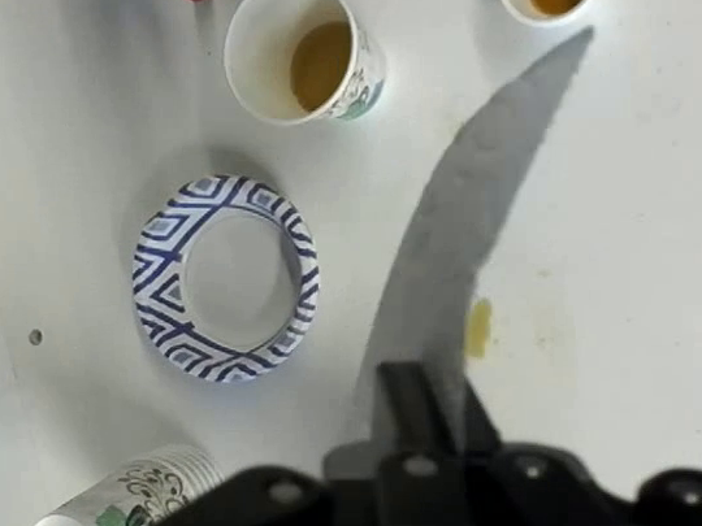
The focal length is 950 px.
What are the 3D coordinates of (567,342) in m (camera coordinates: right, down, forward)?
(0.141, 0.054, 0.649)

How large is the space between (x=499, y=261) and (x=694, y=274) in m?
0.12

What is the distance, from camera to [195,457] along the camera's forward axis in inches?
28.60

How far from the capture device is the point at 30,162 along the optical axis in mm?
782

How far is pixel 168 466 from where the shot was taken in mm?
697

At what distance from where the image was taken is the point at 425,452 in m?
0.13

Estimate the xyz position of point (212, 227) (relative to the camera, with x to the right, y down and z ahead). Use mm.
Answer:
(-106, -26, 722)

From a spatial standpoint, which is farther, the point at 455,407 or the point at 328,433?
the point at 328,433

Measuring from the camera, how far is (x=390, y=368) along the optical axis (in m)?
0.17

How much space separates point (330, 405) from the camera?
0.70m

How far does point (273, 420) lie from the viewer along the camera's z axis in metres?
0.72

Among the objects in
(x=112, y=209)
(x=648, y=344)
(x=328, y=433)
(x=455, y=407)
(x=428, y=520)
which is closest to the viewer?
(x=428, y=520)

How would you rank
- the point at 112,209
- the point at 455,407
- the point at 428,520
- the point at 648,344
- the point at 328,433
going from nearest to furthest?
the point at 428,520, the point at 455,407, the point at 648,344, the point at 328,433, the point at 112,209

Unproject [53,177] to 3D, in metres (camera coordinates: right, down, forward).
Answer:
(-0.246, -0.071, 0.775)

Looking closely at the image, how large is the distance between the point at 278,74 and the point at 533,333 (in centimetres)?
24.4

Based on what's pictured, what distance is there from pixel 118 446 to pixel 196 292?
0.493 feet

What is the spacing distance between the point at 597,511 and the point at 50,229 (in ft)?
2.35

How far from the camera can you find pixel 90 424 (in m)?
0.77

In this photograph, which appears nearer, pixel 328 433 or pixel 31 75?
pixel 328 433

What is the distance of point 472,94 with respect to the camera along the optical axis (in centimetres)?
66.3

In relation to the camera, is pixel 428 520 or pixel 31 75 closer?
pixel 428 520

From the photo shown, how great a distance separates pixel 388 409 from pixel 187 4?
631mm

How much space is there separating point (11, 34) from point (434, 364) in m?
0.72
